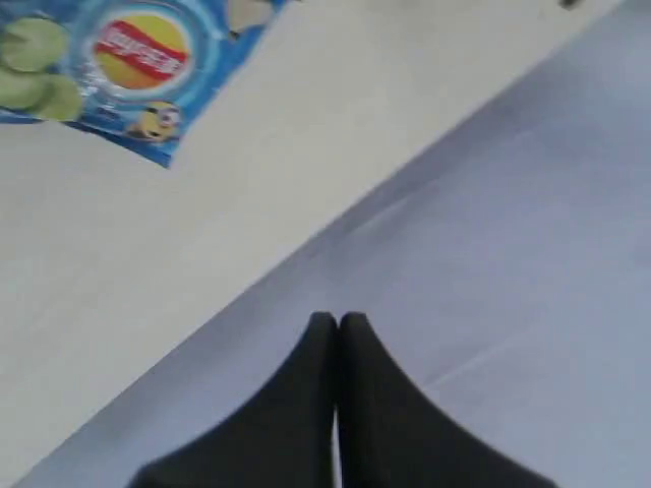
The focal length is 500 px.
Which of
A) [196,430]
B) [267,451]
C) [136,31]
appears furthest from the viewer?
[196,430]

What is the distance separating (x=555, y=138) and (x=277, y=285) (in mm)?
510

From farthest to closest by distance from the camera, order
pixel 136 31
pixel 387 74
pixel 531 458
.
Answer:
pixel 531 458
pixel 387 74
pixel 136 31

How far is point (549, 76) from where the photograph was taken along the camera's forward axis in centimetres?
85.0

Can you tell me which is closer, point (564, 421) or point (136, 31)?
point (136, 31)

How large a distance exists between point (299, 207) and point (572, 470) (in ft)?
1.56

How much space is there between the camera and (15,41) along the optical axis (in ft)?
0.67

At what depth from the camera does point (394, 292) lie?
782 millimetres

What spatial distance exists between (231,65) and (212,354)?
2.139ft

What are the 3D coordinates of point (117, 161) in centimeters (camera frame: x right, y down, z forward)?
(-13.4, -4.0, 32.6)

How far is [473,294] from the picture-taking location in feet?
2.44

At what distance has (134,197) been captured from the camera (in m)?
0.36

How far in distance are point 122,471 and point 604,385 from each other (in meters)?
0.72

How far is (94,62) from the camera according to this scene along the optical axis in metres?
0.23

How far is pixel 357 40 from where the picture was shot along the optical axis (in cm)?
35.6

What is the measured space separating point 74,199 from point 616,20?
89.3cm

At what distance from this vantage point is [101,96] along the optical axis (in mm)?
241

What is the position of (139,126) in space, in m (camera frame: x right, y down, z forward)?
(-0.097, -0.051, 0.265)

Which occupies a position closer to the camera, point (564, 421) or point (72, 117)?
point (72, 117)

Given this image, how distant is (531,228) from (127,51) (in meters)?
0.67

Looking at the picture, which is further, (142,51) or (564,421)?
(564,421)

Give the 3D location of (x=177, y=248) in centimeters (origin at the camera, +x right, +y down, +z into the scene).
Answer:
(-12.9, 2.2, 44.1)

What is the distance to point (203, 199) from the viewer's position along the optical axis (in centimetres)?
40.7
